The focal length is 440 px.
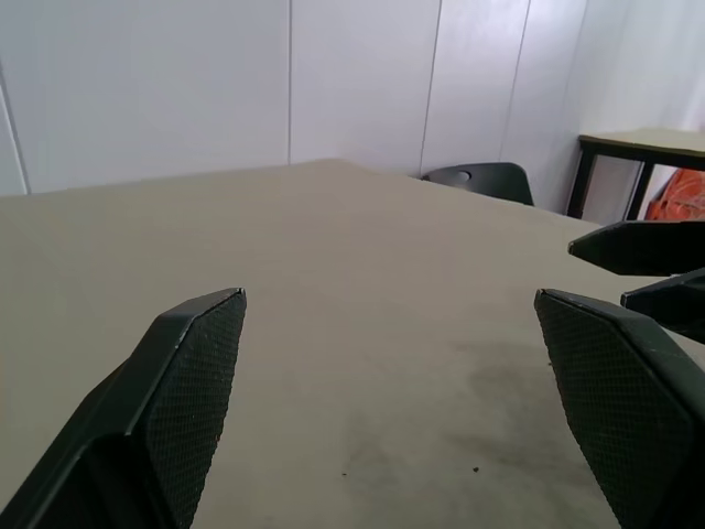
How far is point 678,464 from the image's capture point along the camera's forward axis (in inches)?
2.34

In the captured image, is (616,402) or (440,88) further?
(440,88)

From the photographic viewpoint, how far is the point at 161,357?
67 mm

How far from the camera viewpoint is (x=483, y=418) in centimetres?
20.1

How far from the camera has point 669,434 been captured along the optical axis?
0.061 m

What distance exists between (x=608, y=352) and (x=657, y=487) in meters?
0.021

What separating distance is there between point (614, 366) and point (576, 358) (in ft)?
0.041

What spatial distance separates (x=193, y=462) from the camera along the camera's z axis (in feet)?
0.238

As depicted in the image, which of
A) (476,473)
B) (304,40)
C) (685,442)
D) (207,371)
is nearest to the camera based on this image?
(685,442)

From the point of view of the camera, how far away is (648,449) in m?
0.065

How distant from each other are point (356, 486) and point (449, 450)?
0.044 metres

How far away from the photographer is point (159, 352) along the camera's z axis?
0.068m

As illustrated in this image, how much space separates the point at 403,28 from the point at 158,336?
2.816ft

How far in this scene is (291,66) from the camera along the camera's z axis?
2.310 ft

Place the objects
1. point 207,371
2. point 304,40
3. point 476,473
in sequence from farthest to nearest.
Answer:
point 304,40 → point 476,473 → point 207,371

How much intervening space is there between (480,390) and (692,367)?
0.532 ft

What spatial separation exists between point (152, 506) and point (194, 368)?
21 mm

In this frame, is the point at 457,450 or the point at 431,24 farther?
the point at 431,24

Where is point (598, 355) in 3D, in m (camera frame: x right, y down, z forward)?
(0.045, 0.016, 0.078)

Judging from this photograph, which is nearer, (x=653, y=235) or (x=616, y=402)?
(x=616, y=402)

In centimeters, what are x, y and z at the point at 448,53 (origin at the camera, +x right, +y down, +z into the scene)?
(19.8, -43.0, 85.7)

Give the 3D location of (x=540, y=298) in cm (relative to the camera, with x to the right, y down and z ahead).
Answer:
(4.6, 0.7, 10.5)

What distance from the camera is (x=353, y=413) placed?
0.645ft
